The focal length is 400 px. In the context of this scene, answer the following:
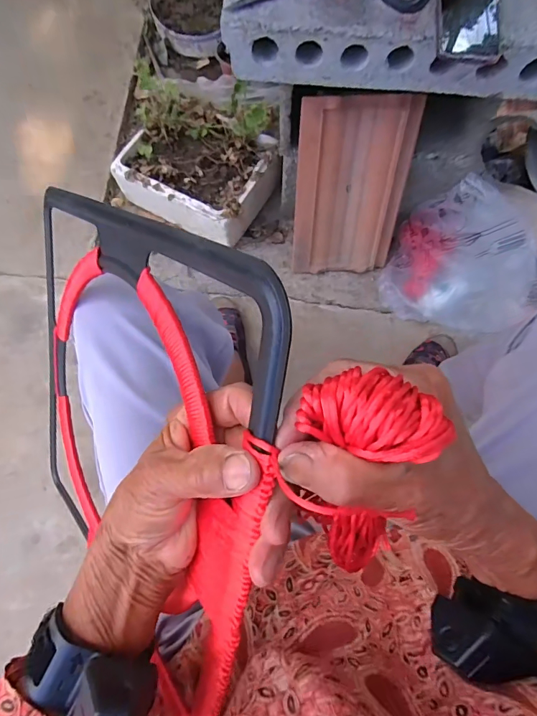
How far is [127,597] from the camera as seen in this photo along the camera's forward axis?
226 mm

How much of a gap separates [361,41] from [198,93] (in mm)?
493

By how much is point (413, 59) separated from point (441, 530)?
0.63m

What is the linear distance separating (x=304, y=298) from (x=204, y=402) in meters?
0.70

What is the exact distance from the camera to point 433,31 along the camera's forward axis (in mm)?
529

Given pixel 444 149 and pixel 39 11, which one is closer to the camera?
pixel 444 149

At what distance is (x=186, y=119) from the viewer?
883 mm

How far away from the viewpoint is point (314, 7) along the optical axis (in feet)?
1.75

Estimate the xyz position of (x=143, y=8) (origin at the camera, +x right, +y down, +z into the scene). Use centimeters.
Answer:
(-33.8, -94.2, 109.2)

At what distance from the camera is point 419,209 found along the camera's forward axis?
87.9 cm

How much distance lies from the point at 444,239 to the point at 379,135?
24.8 cm

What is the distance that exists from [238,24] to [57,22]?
35.52 inches

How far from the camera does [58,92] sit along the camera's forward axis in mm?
1020

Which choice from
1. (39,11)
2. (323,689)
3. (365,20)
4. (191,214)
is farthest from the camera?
(39,11)

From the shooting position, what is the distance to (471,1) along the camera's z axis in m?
0.54

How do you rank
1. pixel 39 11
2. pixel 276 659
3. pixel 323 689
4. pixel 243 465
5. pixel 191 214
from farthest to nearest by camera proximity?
1. pixel 39 11
2. pixel 191 214
3. pixel 276 659
4. pixel 323 689
5. pixel 243 465

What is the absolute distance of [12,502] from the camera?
734mm

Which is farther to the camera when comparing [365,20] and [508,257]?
[508,257]

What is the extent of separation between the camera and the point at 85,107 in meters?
1.00

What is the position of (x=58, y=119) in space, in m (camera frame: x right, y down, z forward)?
(-0.509, -0.578, 0.980)

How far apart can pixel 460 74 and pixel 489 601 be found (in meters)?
0.65

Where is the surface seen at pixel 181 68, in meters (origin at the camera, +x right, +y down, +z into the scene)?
(-0.230, -0.771, 1.078)

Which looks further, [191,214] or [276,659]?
[191,214]
